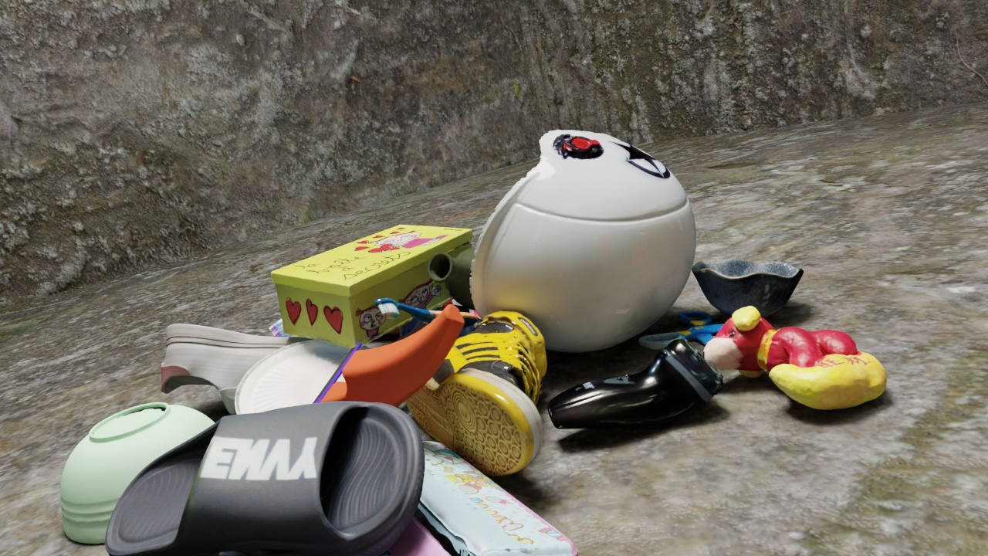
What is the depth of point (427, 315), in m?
0.631
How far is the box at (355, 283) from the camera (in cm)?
81.8
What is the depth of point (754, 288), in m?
0.724
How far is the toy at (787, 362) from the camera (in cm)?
57.3
